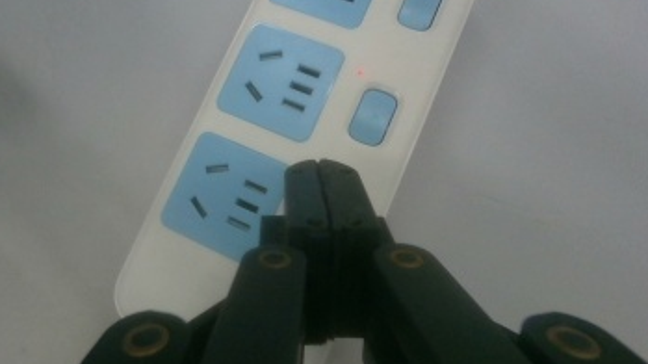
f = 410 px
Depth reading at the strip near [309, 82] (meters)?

0.133

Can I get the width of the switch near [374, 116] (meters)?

0.011

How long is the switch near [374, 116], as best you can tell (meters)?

0.019

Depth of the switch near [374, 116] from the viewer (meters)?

0.128

